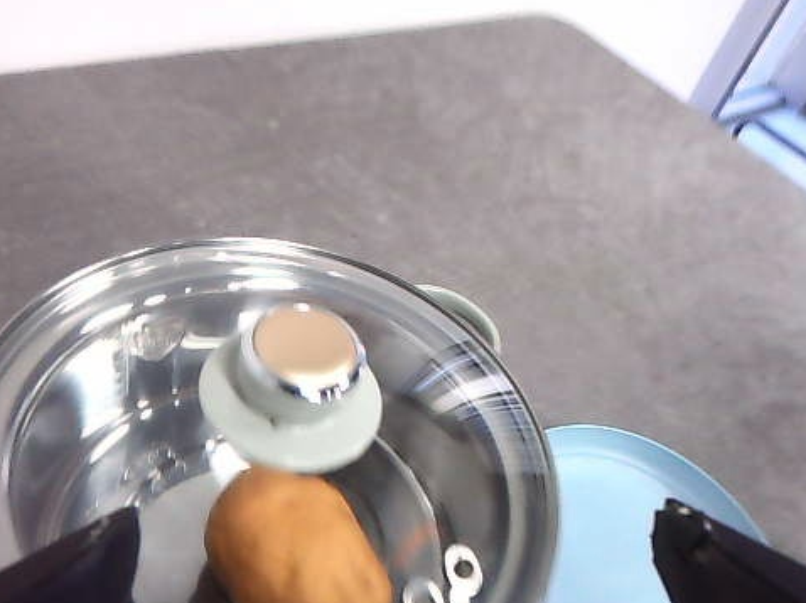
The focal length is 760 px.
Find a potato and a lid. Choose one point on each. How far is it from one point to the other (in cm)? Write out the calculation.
Potato: at (299, 570), depth ≈ 31.8 cm
Lid: at (81, 423), depth ≈ 34.3 cm
Offset in the image plane ≈ 11.6 cm
Depth offset = 34.3 − 31.8 = 2.5 cm
Total distance = √(offset in the image plane² + depth offset²) = √(11.6² + 2.5²) = 11.9 cm
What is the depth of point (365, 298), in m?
0.402
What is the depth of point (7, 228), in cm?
54.0
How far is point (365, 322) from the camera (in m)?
0.401
